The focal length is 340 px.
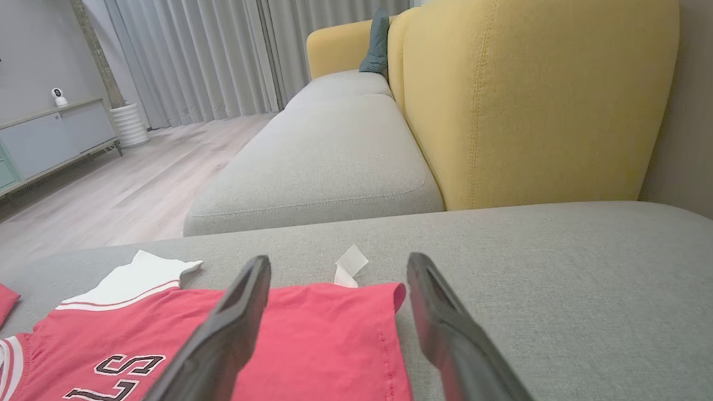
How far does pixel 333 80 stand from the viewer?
2.320m

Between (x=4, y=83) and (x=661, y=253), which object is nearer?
(x=661, y=253)

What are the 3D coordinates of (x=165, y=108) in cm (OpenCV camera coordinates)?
(-219.6, -106.3, 385.8)

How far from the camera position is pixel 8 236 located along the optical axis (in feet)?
5.303

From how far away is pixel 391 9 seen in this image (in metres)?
3.490

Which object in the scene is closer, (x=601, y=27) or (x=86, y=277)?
(x=86, y=277)

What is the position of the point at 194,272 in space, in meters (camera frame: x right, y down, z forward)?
(-0.210, 0.092, 0.418)

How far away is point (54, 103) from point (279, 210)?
125.00 inches

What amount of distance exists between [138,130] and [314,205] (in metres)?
3.290

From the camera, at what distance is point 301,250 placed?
0.433m

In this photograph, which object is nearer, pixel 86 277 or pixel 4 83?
pixel 86 277

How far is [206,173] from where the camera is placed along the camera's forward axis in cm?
209.9

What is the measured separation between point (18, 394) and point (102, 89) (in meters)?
3.825

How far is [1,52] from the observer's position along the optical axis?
2.263m

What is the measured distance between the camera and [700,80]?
1.612 feet

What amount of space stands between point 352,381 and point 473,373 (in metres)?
0.202

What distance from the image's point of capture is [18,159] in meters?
1.955

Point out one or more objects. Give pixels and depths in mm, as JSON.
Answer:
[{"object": "jersey", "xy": [319, 348], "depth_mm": 275}]
